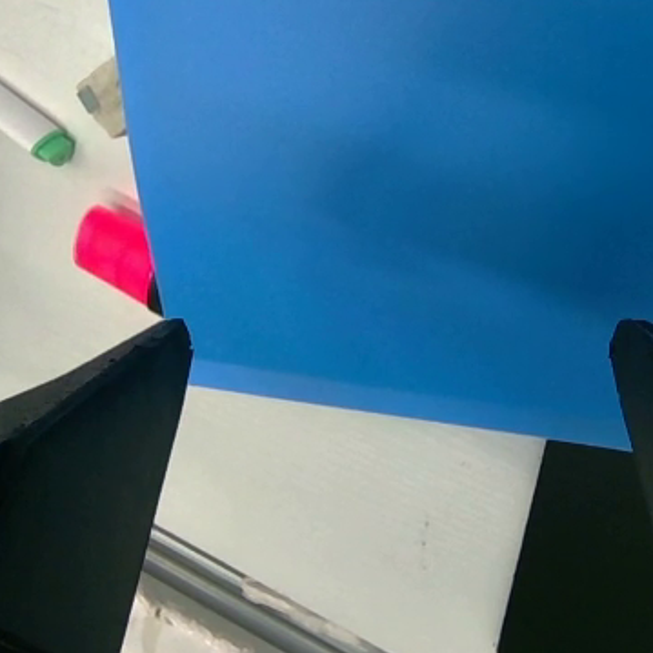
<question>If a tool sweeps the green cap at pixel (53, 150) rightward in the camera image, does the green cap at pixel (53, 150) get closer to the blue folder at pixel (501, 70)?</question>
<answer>Yes</answer>
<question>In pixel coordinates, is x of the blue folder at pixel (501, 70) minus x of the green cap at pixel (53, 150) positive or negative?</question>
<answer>Positive</answer>
